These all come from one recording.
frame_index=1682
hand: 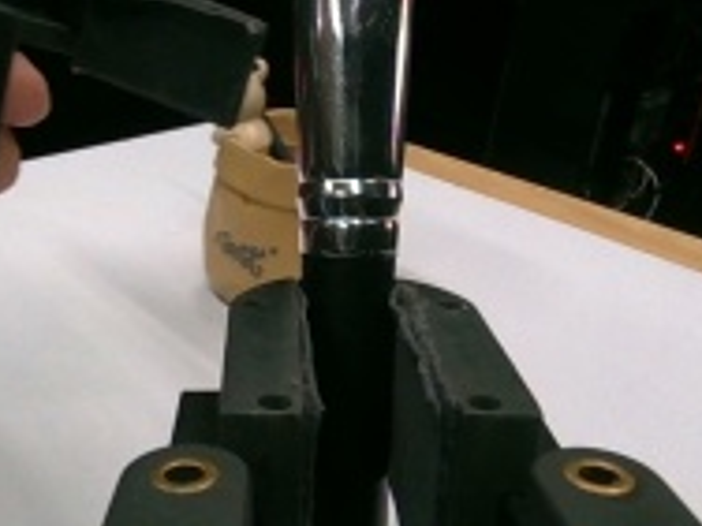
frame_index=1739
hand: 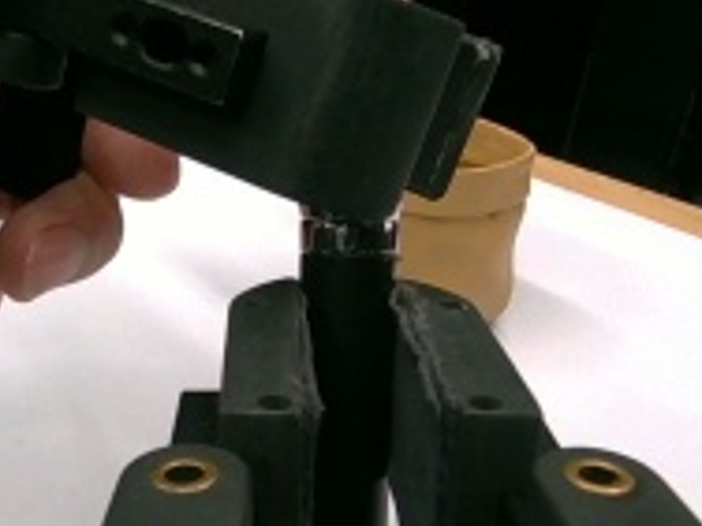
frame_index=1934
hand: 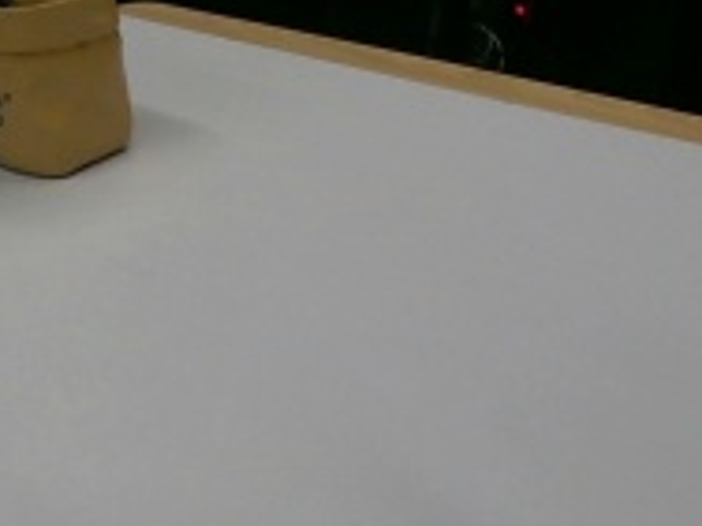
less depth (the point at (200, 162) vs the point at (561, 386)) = The point at (561, 386).
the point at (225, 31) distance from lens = 0.622 meters.
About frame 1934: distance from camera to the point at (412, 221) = 0.333 meters.
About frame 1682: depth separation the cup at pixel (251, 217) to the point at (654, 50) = 1.588 meters.
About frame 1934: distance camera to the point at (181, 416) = 0.228 meters.
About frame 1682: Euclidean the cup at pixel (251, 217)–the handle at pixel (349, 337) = 0.249 meters.
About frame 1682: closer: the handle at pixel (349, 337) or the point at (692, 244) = The handle at pixel (349, 337).
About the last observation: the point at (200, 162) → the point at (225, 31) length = 0.277 meters.
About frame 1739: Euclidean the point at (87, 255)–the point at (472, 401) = 0.099 meters.
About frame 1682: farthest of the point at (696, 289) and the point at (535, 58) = The point at (535, 58).
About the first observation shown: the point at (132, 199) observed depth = 0.470 meters.
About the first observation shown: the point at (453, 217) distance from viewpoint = 0.478 meters.
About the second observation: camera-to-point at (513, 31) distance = 1.492 meters.
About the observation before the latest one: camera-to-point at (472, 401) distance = 0.070 meters.
